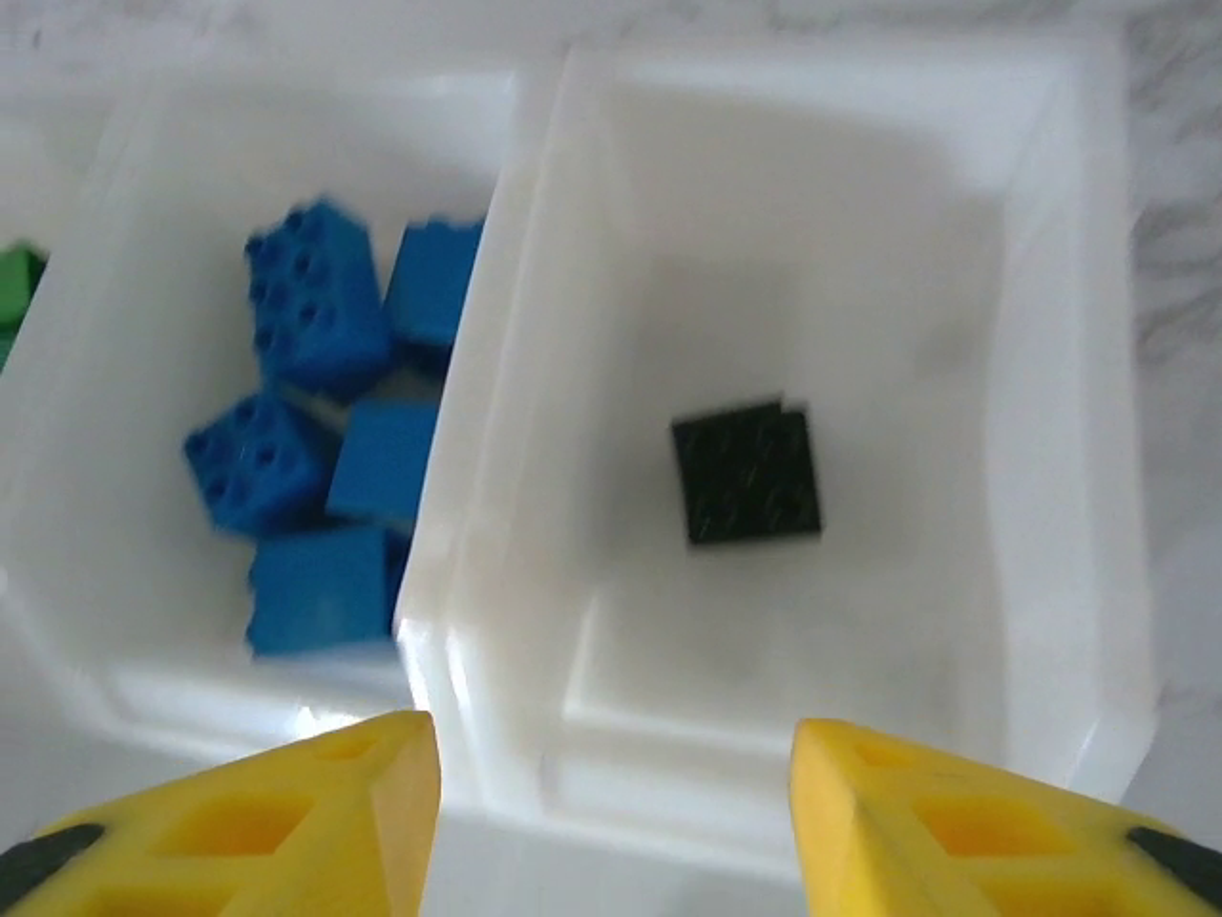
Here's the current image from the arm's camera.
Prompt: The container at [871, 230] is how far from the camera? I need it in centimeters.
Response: Close to 21.4 centimeters.

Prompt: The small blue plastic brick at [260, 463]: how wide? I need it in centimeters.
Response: About 3.9 centimeters across.

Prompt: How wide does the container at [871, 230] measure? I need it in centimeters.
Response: Looks like 13.0 centimeters.

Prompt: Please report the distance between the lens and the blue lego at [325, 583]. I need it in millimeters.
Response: 199 millimeters from the camera.

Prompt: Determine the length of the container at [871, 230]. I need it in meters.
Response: It's about 0.184 meters long.

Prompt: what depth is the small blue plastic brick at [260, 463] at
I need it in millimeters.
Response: Roughly 206 millimeters.

